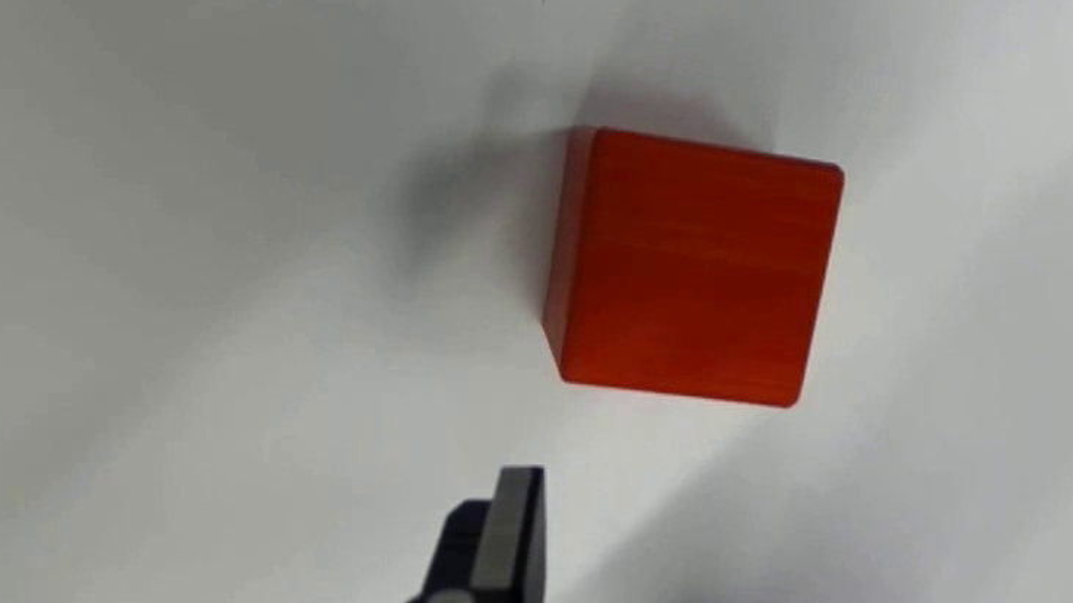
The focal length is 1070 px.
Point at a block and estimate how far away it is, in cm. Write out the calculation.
Pixel: (694, 229)
Endpoints: (668, 393), (708, 145)
Size in pixels = √((708 − 668)² + (393 − 145)²) = 251 px
Real size ≈ 5.1 cm
Depth = focal length × real size / size in pixels = 1070 × 5.1 / 251 = 21.7 cm
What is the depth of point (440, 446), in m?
0.260
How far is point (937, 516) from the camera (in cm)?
28.9
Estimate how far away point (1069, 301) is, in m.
0.277
